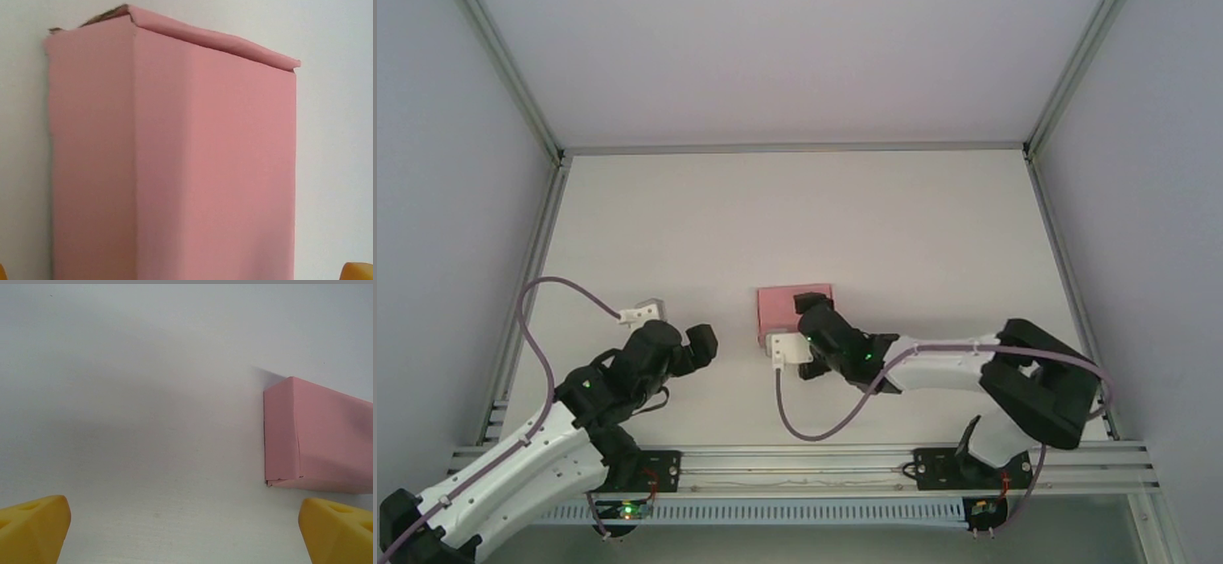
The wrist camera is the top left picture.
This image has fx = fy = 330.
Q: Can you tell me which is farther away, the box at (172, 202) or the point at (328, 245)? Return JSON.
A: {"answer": "point at (328, 245)"}
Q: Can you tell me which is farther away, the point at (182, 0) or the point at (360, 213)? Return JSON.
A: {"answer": "point at (360, 213)"}
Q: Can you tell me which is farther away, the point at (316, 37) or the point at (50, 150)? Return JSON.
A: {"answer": "point at (316, 37)"}
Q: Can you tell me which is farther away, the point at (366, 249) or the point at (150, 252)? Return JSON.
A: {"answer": "point at (366, 249)"}
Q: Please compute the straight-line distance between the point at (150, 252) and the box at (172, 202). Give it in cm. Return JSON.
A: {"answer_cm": 1.5}
